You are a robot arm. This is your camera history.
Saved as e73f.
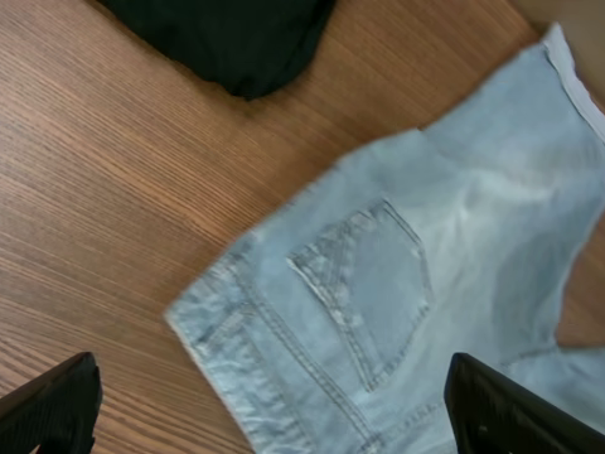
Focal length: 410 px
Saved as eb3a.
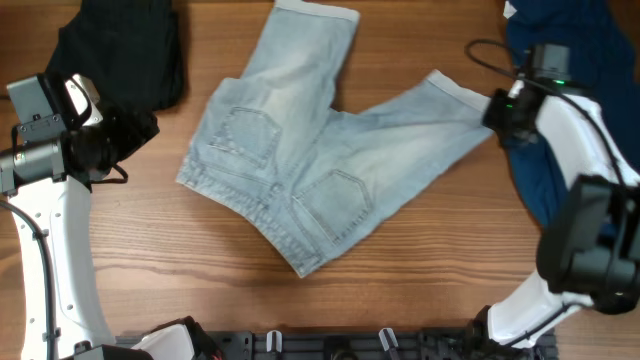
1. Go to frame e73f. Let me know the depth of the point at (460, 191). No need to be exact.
0.41 m
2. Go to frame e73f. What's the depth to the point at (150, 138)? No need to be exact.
0.29 m
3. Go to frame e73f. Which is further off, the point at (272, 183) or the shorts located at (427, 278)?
The shorts located at (427, 278)
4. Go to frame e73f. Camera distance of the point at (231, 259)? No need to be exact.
0.31 m
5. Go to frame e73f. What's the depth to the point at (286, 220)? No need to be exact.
0.33 m
